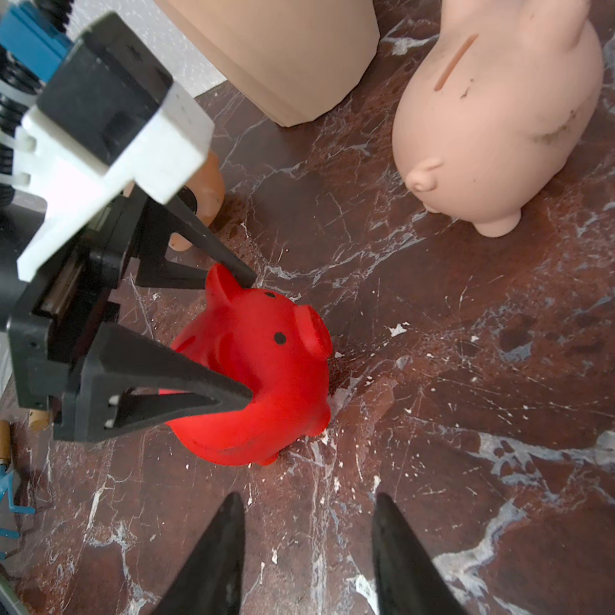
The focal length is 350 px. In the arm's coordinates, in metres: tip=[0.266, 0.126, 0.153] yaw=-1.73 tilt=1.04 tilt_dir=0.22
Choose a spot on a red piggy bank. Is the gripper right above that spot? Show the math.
Red piggy bank: at (282, 373)
Going straight down, the gripper lands at: (439, 502)
Error right in the picture ≈ -0.057 m
Error up in the picture ≈ 0.061 m
Picture right, in the arm's axes = (cos(yaw), sin(yaw)) = (cos(-1.73), sin(-1.73)) = (-0.159, -0.987)
Picture up, in the arm's axes = (-sin(yaw), cos(yaw)) = (0.987, -0.159)
Move = error right × picture right + error up × picture up = -0.057 × (-0.159, -0.987) + 0.061 × (0.987, -0.159) = (0.069, 0.047) m
Goal = tip + move = (0.266, 0.126) + (0.069, 0.047) = (0.335, 0.173) m
Length of the move = √(0.069² + 0.047²) = 0.083 m
Lined up (within 0.02 m)? 0.083 ≥ 0.02, so no
